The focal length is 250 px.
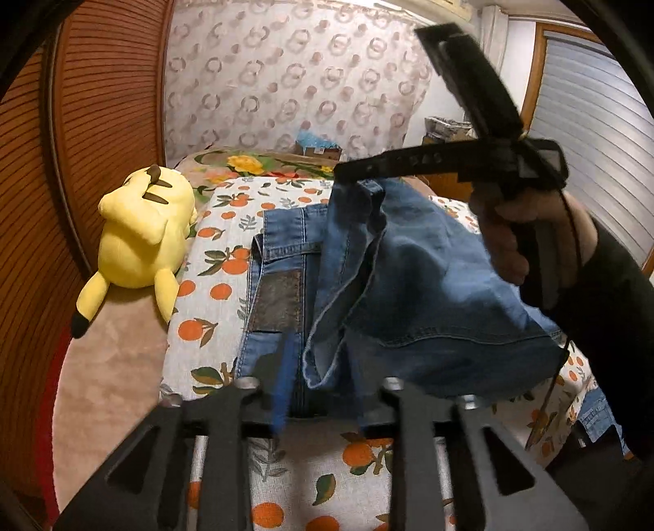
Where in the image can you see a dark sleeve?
[605, 311]

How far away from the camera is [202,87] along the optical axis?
4.581 ft

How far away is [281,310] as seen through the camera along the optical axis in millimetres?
192

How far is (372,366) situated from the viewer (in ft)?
0.283

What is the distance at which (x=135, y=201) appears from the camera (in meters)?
0.415

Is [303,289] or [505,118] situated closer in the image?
[505,118]

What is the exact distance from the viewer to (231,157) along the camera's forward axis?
115.9cm

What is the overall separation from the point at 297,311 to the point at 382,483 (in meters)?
0.140

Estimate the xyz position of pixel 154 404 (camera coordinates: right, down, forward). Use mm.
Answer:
(-267, 207, 305)

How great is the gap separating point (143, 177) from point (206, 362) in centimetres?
56.1

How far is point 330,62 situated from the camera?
146.7 centimetres

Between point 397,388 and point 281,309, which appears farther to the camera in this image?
point 281,309

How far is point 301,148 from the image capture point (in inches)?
71.59

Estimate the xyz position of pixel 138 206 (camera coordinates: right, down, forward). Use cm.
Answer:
(-37.7, -14.5, 41.5)

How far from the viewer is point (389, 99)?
5.605ft

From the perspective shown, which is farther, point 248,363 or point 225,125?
point 225,125

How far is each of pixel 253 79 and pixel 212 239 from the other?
192.1cm

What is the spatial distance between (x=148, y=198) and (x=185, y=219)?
13.5cm
